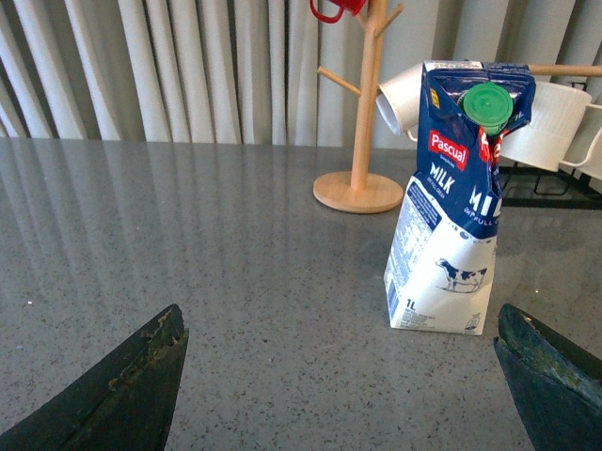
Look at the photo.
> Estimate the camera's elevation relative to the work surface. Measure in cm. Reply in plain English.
The camera is 22.1cm above the work surface.
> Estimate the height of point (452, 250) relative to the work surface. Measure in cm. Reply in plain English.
Measured up from the work surface, point (452, 250) is at 9.0cm.
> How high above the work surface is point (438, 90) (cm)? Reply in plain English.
Measured up from the work surface, point (438, 90) is at 18.4cm.
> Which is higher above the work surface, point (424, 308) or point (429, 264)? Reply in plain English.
Of point (424, 308) and point (429, 264), point (429, 264) is higher.
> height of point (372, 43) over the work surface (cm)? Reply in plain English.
Point (372, 43) is 20.0cm above the work surface.
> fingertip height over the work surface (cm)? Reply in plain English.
The tool tip's height over the work surface is 15.2cm.
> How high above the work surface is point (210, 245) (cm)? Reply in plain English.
Relative to the work surface, the height of point (210, 245) is 0.0cm.
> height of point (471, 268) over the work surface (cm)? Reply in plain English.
Point (471, 268) is 7.8cm above the work surface.
